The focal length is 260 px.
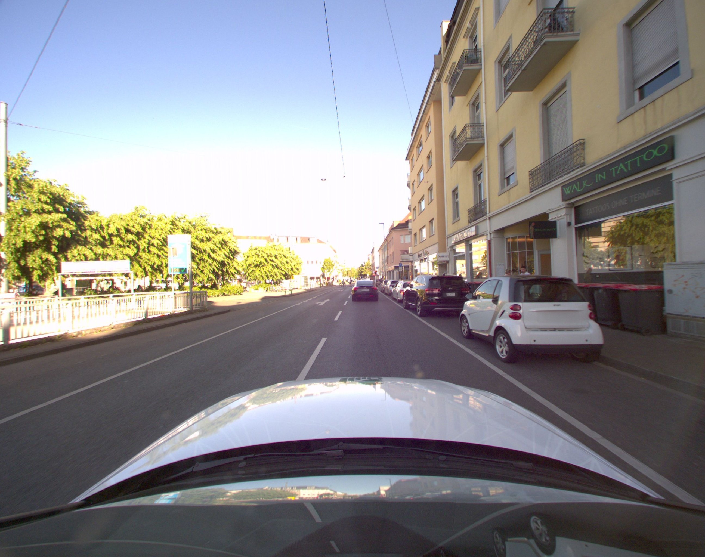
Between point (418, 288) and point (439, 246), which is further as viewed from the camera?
point (439, 246)

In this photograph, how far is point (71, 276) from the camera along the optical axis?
15781 millimetres

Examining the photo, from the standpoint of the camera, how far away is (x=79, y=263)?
1450 centimetres

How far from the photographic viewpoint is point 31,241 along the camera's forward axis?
1357 centimetres

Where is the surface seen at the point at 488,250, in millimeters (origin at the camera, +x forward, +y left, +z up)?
(13889, -6927, 1399)

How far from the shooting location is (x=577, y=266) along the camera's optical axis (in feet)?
28.3

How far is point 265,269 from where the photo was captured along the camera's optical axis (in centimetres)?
3512

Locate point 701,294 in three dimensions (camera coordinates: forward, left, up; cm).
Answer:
(499, -650, -33)

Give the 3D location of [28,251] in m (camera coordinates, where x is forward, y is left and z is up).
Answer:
(14.09, 17.59, 1.33)

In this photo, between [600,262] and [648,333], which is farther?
[600,262]

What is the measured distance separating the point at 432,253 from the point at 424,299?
51.5 ft

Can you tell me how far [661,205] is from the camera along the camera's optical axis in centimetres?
611

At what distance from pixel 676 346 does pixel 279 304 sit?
1803 centimetres

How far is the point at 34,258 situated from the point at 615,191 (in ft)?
82.4

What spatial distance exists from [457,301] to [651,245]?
5.79m

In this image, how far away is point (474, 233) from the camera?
1517cm

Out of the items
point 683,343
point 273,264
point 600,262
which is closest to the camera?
point 683,343

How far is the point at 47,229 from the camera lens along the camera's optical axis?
1412 centimetres

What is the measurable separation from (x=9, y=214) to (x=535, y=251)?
25.7 m

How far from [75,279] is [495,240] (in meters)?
22.6

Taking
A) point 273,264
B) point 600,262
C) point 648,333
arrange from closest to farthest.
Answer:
point 648,333 < point 600,262 < point 273,264

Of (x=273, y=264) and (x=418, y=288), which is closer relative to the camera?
(x=418, y=288)

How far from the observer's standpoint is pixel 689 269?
5149 millimetres
